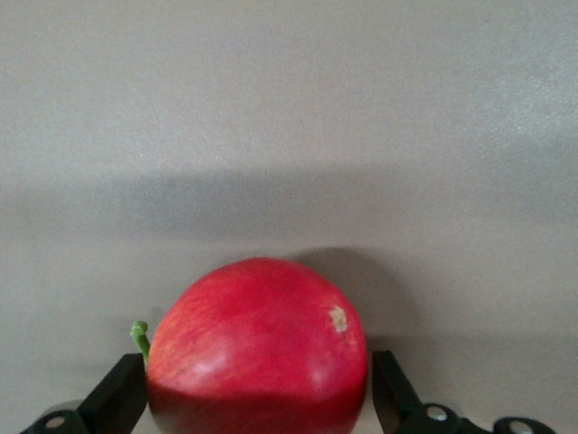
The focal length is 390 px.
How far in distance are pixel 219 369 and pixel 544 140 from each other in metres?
0.133

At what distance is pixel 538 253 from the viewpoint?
14.0 cm

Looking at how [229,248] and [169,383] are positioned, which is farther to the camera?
[229,248]

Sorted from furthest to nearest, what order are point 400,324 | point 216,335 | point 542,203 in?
point 400,324 → point 542,203 → point 216,335

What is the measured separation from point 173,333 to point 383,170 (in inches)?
3.81

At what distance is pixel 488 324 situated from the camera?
14.9 centimetres

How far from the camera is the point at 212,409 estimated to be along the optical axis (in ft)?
0.366

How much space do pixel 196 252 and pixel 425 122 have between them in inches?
4.47

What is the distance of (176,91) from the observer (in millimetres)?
172

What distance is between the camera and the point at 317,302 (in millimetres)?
122

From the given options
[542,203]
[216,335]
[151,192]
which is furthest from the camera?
[151,192]

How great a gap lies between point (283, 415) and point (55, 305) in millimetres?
164

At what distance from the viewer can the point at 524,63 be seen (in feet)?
0.437

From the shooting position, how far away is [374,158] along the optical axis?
0.498 ft

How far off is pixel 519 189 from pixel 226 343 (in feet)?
0.378

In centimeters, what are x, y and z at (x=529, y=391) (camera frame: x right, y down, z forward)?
(9.3, 6.8, 14.8)

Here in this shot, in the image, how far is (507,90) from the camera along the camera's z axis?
13.6 centimetres

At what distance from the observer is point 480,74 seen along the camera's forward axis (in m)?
0.137

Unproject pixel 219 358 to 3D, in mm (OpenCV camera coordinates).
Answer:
(-20, 42, 112)

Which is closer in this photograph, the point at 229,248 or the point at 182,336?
the point at 182,336

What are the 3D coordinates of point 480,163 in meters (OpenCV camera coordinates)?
(0.070, -0.020, 0.141)

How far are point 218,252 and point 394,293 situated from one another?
7.9 centimetres

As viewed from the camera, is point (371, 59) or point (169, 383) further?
point (371, 59)
